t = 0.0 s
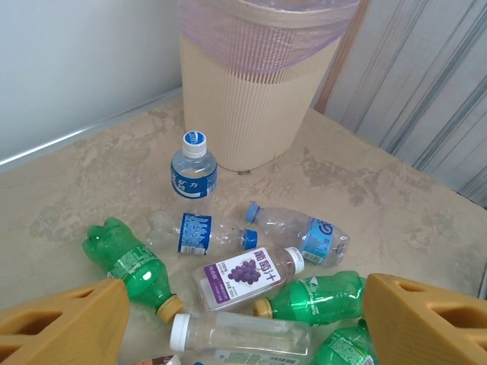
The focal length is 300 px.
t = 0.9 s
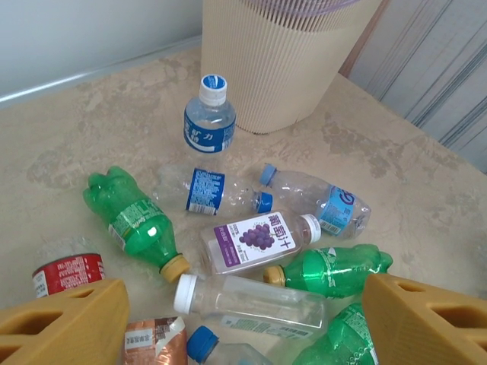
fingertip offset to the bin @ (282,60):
5 cm to the right, 4 cm up, 35 cm forward
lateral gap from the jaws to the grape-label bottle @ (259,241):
2 cm to the right
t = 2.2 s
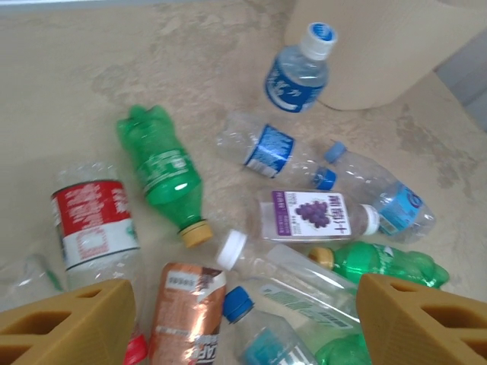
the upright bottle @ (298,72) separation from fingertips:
27 cm
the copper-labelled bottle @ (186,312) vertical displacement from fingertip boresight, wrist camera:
13 cm down
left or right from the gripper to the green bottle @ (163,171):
left
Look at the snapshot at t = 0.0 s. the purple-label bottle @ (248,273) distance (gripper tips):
32 cm
